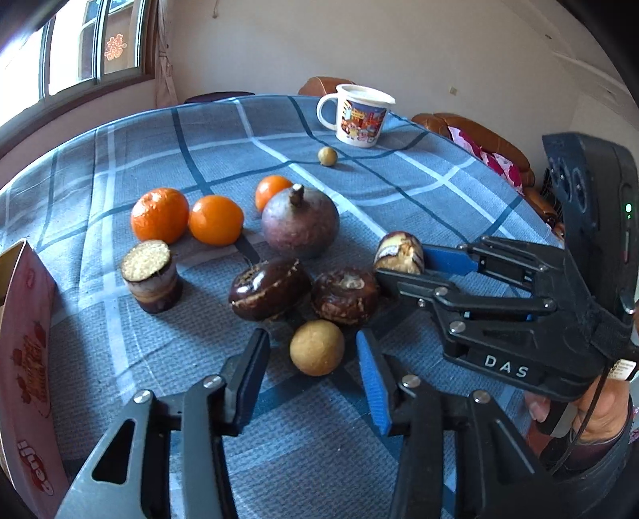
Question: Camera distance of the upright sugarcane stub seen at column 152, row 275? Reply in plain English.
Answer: In this image, the depth of the upright sugarcane stub seen at column 152, row 275 is roughly 10.9 cm.

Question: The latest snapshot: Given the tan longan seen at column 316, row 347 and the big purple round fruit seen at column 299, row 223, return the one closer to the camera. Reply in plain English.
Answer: Between the tan longan seen at column 316, row 347 and the big purple round fruit seen at column 299, row 223, the one closer to the camera is the tan longan.

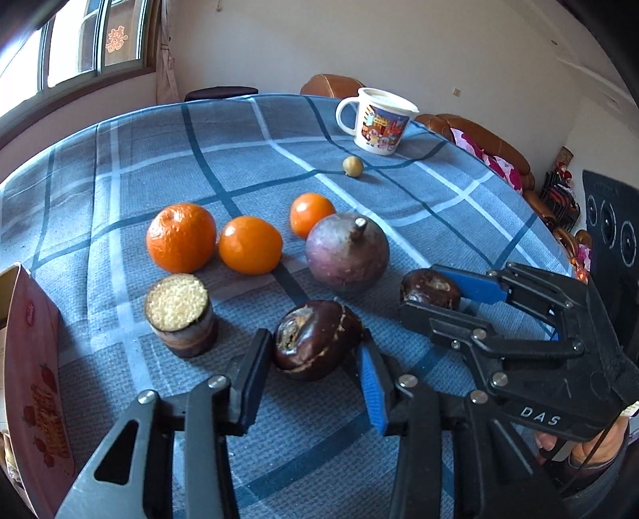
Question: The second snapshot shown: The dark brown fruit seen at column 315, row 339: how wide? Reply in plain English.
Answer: The dark brown fruit seen at column 315, row 339 measures 4.0 cm across.

